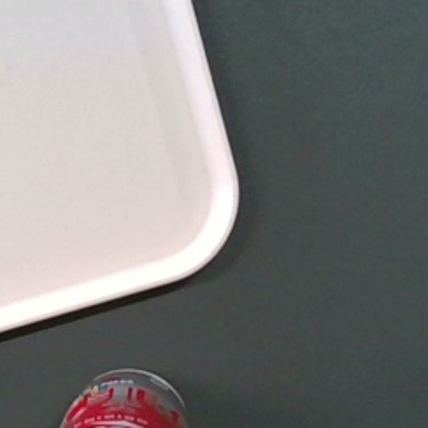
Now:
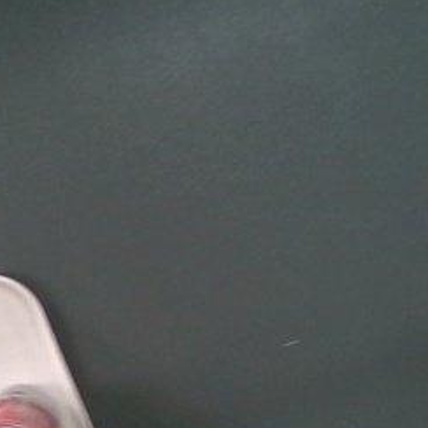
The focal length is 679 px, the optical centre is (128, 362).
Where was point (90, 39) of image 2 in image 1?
out of view
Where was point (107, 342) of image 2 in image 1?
out of view
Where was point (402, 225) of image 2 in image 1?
out of view
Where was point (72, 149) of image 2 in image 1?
out of view
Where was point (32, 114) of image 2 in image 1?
out of view
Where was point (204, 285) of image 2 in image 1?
out of view
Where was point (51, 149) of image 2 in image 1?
out of view
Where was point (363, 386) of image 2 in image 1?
out of view
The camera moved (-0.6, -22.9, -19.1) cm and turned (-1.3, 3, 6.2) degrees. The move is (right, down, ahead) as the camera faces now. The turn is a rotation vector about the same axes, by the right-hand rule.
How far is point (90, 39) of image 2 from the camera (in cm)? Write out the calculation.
Same point in image 1: out of view, so can't triangulate
Depth ≈ 39.5 cm
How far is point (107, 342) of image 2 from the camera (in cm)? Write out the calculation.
Same point in image 1: out of view, so can't triangulate
Depth ≈ 43.0 cm
